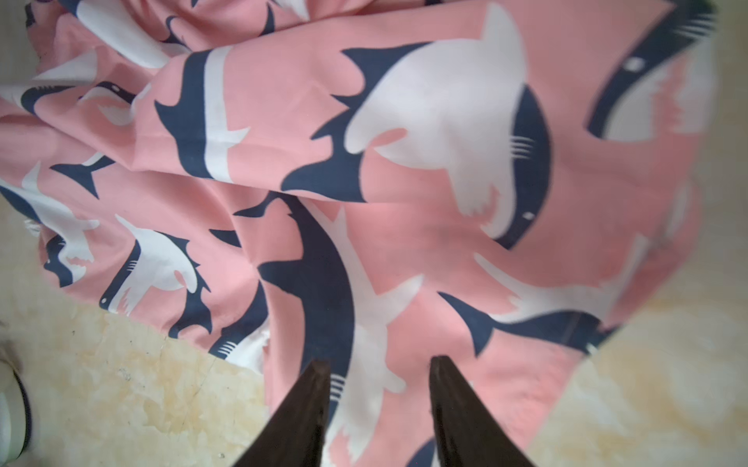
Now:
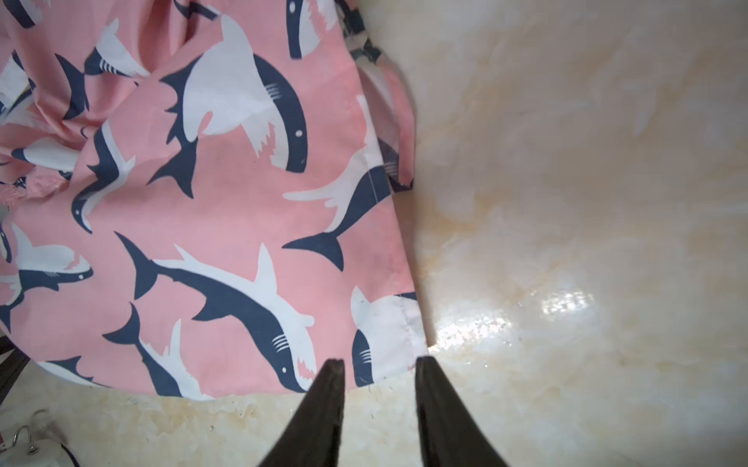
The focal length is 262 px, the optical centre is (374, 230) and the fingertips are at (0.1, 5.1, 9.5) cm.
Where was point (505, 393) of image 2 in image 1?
out of view
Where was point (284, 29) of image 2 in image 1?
[598, 83]
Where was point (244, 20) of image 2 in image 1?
[532, 28]
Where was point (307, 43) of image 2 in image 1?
[625, 125]
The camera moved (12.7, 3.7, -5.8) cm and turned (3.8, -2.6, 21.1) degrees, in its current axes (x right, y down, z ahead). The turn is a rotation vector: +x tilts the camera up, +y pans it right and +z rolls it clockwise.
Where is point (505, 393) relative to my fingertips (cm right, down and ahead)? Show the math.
Match in image 1: out of view, so can't triangulate
Estimated depth ≈ 17.4 cm
Right of the camera ≈ 8.6 cm
Down from the camera ≈ 10.1 cm
From the fingertips = (right, down, depth) - fingertips = (8.6, 10.1, 17.4) - (0.1, 5.1, 9.5) = (8.5, 5.0, 7.9) cm
Between the fingers? no
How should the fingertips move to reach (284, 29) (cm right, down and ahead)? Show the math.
Match in image 1: (598, 83)
Lens distortion: small
With the camera's turn undone = (598, 83) rotated by (-3.8, 2.6, -21.1) degrees = (543, 29)
Disparity in x = 543 - 284 = 259 px
Pixels from centre = 543 - 374 = 169 px
Depth = (focal length · move right - pixels from centre · move ahead) / disparity = (262 · 12.7 - 169 · (-5.8)) / 259 = (3327.4 - (-980.2)) / 259 = 4307.6 / 259 = 16.6 cm
Right of the camera ≈ -5.8 cm
Down from the camera ≈ -11.9 cm
From the fingertips = (right, down, depth) - fingertips = (-5.8, -11.9, 16.6) - (0.1, 5.1, 9.5) = (-5.9, -17.0, 7.1) cm
Between the fingers? no
